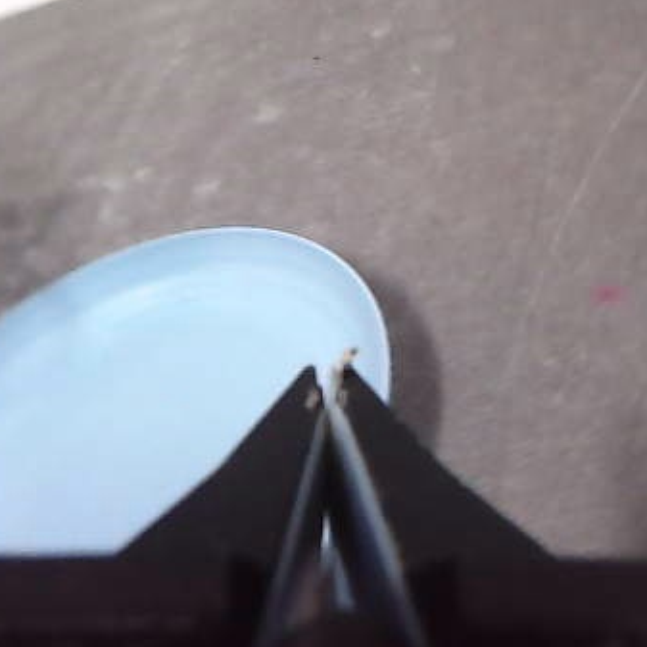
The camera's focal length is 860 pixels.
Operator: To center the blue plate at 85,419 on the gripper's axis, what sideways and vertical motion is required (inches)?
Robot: Shift 3.5 in left and 4.4 in down.
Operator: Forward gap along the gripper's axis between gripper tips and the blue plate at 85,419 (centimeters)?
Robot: The blue plate at 85,419: 15.7 cm.
